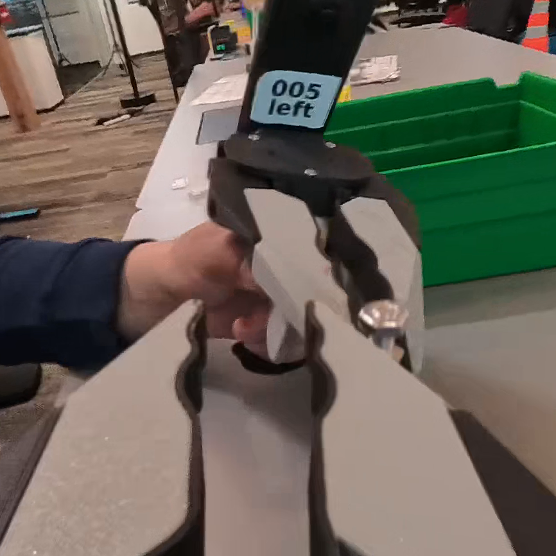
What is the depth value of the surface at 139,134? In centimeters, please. It's roughly 448.0 cm from the lens.
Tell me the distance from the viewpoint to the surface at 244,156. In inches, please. Maybe 9.8 in.
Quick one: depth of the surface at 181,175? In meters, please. 0.760 m or so.
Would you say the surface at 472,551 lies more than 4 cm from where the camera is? yes
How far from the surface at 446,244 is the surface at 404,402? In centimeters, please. Straight line: 31.8 cm.
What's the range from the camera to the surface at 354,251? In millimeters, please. Looks like 216 mm.
